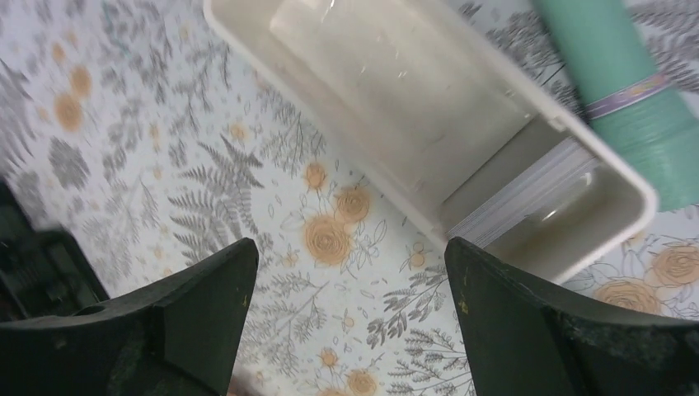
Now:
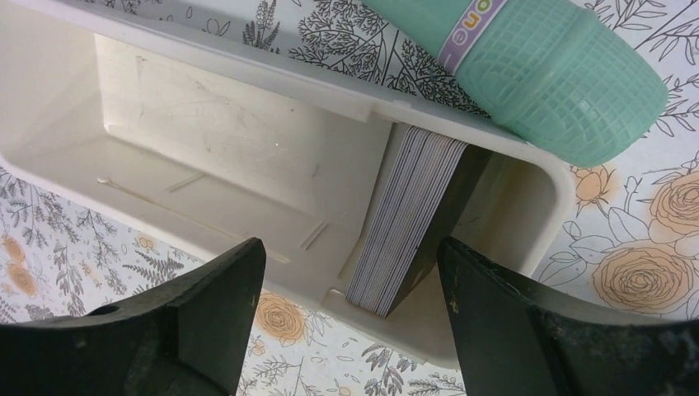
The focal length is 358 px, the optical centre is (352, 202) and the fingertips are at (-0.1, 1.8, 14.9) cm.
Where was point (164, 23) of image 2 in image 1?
out of view
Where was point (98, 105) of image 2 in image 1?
[278, 4]
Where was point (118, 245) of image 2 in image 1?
[205, 123]
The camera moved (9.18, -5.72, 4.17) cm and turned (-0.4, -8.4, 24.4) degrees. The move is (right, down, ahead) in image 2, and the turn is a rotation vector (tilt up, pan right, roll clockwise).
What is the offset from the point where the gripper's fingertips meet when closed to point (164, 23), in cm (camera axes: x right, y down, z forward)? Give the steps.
Same point in image 1: out of view, so can't triangulate
Estimated depth ≈ 18.1 cm
Right of the camera ≈ -9.7 cm
Down from the camera ≈ -9.2 cm
From the fingertips = (right, down, depth) − fingertips = (-9.7, -9.2, 18.1) − (-0.1, 1.8, 14.9) = (-9.6, -11.0, 3.2) cm
Is that point where the fingertips would close? no
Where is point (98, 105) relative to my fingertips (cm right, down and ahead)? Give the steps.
Same point in image 1: (278, 4)
Lens distortion: small
Without the rotation = (278, 4) rotated by (0.4, 8.4, -24.4) degrees = (257, 44)
Parallax in x = 257 − 98 = 159 px
Pixels from centre = 257 − 352 = -95 px
Depth = (focal length × move right − pixels from centre × move ahead) ÷ parallax = (358 × 9.18 − (-95) × 4.17) ÷ 159 = (3286.44 − (-396.15)) ÷ 159 = 3682.59 ÷ 159 = 23.2 cm
Right of the camera ≈ -16.7 cm
Down from the camera ≈ -6.4 cm
From the fingertips = (right, down, depth) − fingertips = (-16.7, -6.4, 23.2) − (-0.1, 1.8, 14.9) = (-16.6, -8.2, 8.3) cm
Is that point where the fingertips would close? no
